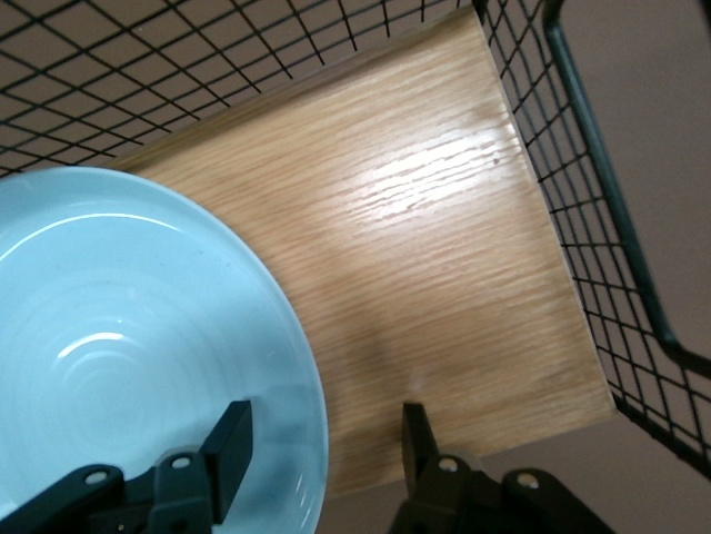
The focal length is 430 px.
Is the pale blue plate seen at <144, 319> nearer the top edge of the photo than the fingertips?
Yes
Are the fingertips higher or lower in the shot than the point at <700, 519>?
Higher
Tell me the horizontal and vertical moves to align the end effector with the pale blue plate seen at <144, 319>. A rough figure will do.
Left 0.07 meters, up 0.04 meters
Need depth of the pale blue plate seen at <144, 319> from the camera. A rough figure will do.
About 0.17 meters
